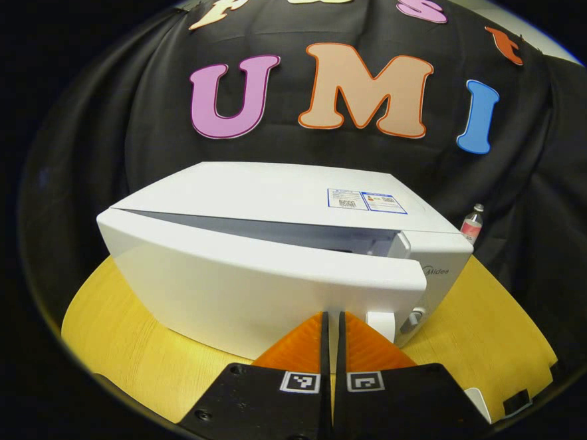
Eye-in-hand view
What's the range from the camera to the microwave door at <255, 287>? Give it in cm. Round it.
Approx. 14 cm

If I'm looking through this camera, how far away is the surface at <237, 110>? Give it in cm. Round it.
Approx. 52 cm

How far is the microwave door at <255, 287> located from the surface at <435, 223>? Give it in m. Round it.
Approx. 0.17 m

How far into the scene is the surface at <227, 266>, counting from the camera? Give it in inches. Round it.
Approx. 5 in

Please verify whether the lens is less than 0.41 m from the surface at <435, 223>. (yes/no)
Yes

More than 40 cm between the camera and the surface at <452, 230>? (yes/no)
No

